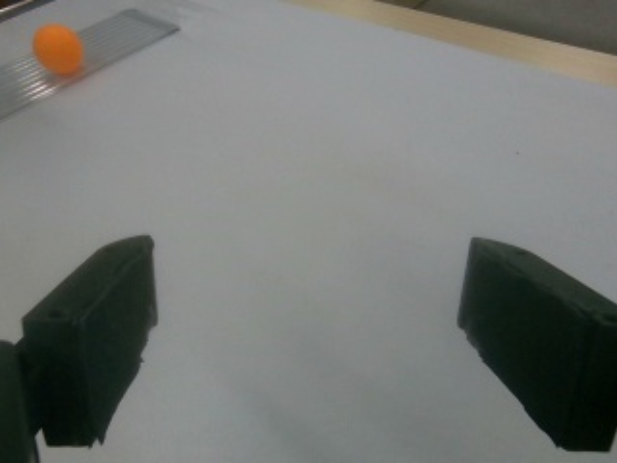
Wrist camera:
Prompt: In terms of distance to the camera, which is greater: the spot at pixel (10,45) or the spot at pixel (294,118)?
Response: The spot at pixel (10,45) is further away.

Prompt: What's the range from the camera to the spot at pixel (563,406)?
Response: The depth is 7.3 centimeters.

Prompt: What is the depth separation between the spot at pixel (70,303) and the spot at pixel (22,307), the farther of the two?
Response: Looks like 14.7 centimeters.

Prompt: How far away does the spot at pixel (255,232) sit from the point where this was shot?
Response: It's 24.5 centimeters away.

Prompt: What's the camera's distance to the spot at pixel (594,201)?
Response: About 25.9 centimeters from the camera.

